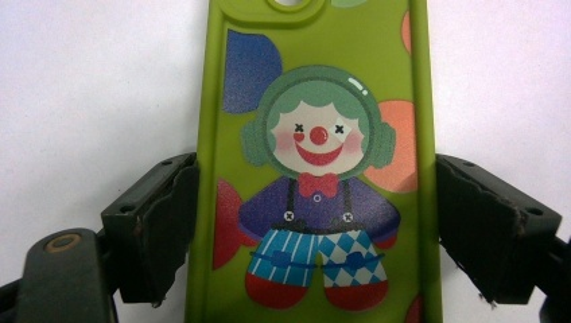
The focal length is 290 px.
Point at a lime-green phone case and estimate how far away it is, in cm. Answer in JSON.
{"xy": [314, 248], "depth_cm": 7.9}
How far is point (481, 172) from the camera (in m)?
0.08
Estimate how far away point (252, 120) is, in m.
0.09
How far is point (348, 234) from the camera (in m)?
0.08
